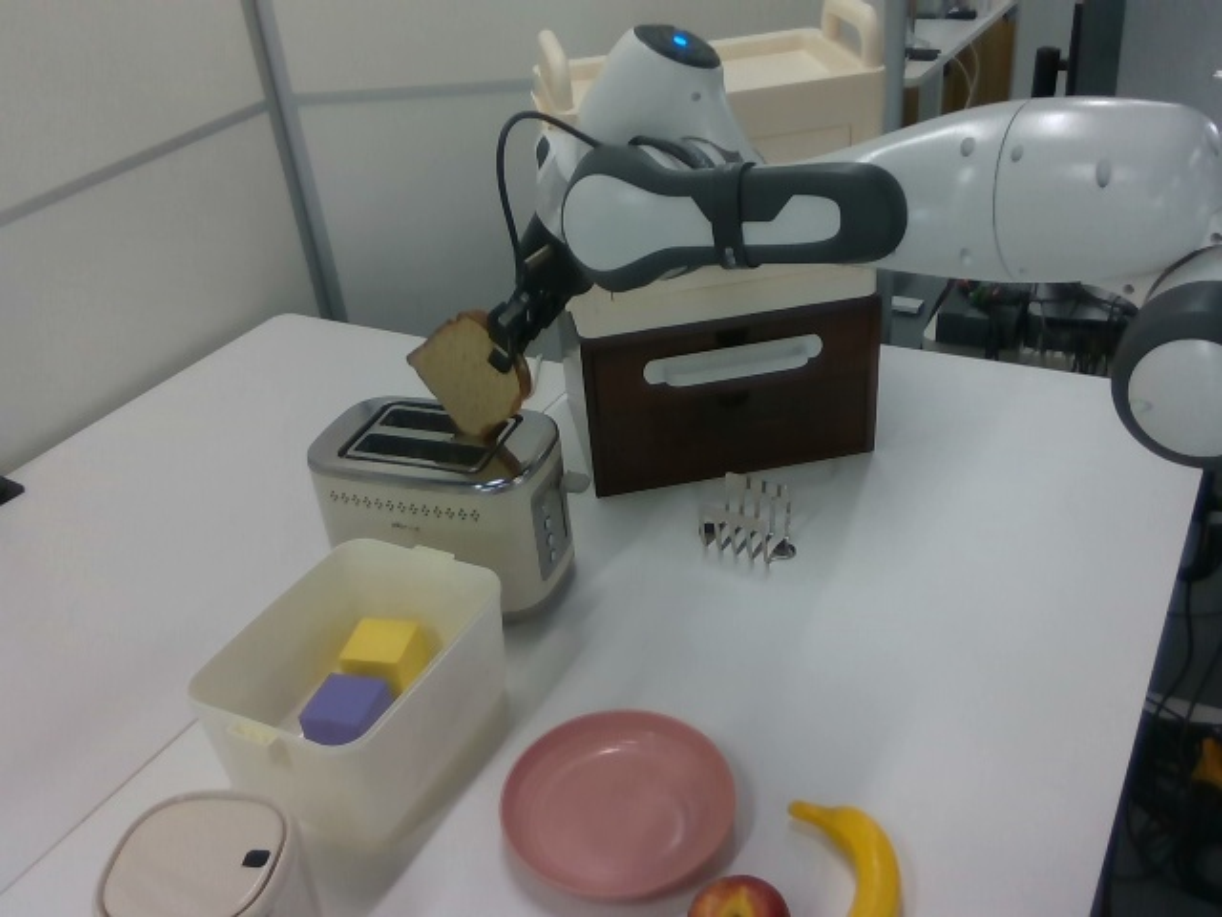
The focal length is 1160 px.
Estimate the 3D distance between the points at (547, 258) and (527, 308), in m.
0.05
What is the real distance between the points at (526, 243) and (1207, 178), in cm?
53.7
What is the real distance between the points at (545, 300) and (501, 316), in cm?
4.5
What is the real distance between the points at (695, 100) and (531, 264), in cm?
21.2
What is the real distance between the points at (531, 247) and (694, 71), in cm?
21.4
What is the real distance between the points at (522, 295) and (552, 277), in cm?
3.7
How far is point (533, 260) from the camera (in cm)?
98.8
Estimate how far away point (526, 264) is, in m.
1.00
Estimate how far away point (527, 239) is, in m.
0.99
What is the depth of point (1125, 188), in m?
0.64
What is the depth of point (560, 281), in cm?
99.0
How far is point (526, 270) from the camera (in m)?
1.00
